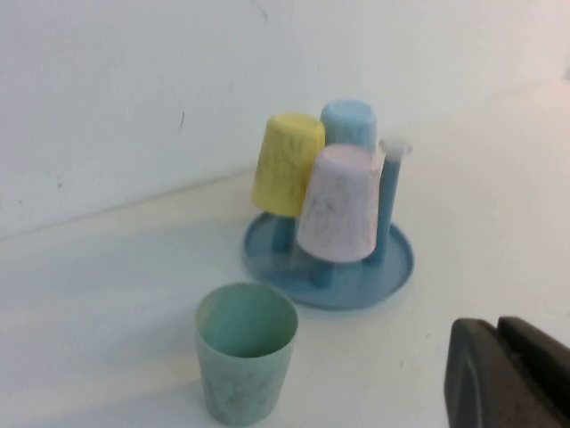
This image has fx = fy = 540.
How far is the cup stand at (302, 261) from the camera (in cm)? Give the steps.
True size ≈ 17.4 cm
Edges: (243, 256), (411, 271)
Apparent size = √((411 - 243)² + (271 - 256)²) = 169 px
Distance from the camera = focal length · true size / apparent size = 540 · 17.4 / 169 = 55.6 cm
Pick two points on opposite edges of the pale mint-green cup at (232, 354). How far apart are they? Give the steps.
True size ≈ 6.3 cm
Edges: (198, 354), (290, 354)
Apparent size = 290 - 198 = 92 px
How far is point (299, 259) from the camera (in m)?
0.555
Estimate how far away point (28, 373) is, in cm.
44.8
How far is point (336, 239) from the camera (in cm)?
47.1
